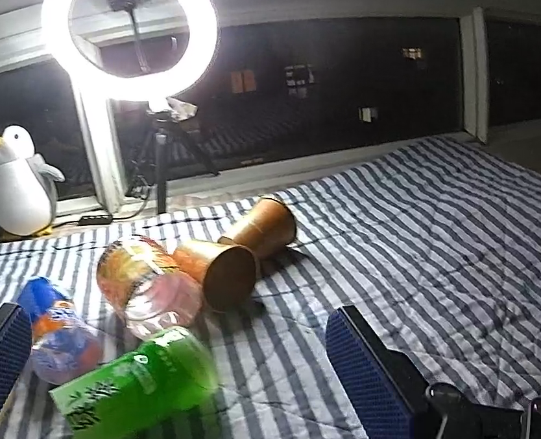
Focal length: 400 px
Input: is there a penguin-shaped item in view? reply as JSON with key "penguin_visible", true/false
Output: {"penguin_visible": true}
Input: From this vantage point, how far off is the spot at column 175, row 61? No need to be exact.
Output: Around 23 inches.
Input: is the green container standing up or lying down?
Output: It's lying on its side.
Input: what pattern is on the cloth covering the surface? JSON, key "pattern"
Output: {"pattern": "striped"}
